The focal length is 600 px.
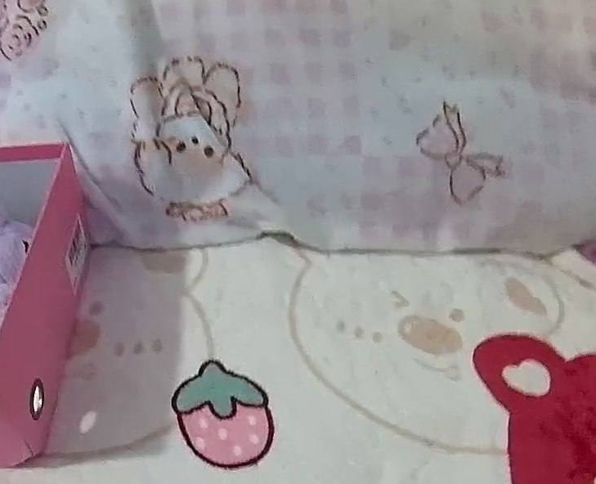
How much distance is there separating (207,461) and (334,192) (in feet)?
0.748

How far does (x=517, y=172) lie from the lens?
0.467 m

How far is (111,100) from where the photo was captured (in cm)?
44.9

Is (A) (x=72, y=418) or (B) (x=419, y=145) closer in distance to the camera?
(A) (x=72, y=418)

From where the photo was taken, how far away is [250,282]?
461mm

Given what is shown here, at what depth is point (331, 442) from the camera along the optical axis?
0.367m

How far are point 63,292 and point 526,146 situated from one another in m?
0.368

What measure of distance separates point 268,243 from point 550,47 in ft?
0.943

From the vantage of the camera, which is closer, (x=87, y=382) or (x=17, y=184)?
(x=87, y=382)

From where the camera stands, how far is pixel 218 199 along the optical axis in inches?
18.52

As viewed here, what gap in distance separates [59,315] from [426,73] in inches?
12.95

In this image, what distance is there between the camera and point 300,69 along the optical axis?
460 millimetres

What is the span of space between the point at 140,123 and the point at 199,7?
0.342 feet

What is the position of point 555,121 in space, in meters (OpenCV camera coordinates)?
(0.210, -0.106, 0.460)

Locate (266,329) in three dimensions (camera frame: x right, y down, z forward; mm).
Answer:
(-23, 62, 431)

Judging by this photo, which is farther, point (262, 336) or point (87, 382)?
point (262, 336)

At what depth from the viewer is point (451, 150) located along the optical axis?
18.26 inches

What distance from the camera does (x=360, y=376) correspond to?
1.337ft

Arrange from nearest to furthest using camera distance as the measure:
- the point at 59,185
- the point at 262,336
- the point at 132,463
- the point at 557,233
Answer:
the point at 132,463 < the point at 59,185 < the point at 262,336 < the point at 557,233

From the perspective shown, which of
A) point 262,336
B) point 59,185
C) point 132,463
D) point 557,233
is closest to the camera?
point 132,463

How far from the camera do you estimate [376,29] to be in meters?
0.454

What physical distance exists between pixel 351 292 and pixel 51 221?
22.5 centimetres

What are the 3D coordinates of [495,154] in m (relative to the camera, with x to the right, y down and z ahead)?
(0.156, -0.074, 0.464)
